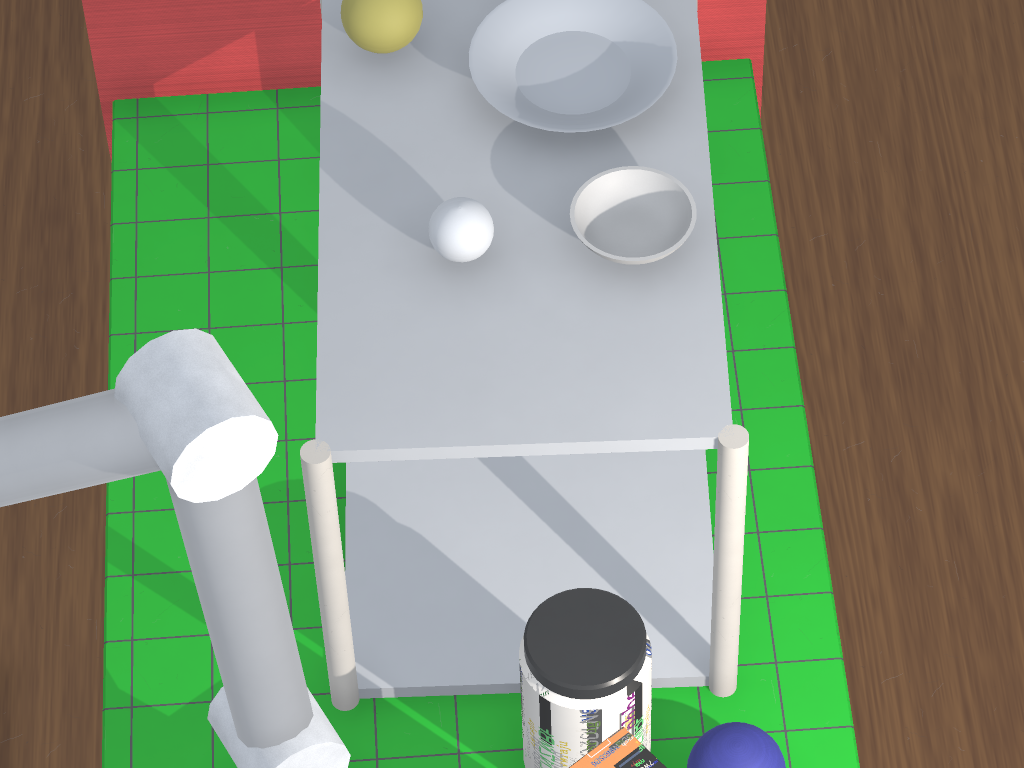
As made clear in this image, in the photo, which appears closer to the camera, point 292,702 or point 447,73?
point 292,702

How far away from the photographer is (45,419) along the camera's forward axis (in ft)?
6.135

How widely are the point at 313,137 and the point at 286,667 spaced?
2.259 feet

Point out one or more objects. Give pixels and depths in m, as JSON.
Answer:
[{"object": "plate", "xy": [572, 61], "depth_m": 2.243}, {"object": "ball", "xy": [461, 229], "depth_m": 2.105}]

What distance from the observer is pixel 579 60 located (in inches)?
88.31

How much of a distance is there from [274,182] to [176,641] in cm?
43.8

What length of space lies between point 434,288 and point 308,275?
0.399m

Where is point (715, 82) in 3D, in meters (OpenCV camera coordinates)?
(0.164, -0.243, 2.624)

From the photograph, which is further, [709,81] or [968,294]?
[968,294]

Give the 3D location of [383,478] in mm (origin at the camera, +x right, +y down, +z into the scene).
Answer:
(-94, 69, 2369)

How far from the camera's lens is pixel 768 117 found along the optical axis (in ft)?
12.205

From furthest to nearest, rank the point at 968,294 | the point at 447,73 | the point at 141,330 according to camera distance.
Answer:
the point at 968,294, the point at 141,330, the point at 447,73

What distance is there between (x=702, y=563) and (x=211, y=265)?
474mm

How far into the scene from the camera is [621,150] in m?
2.195

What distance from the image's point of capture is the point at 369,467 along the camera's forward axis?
237.6cm

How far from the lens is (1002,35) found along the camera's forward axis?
3791 mm

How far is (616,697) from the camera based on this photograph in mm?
2104

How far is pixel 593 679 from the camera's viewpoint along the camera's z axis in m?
2.092
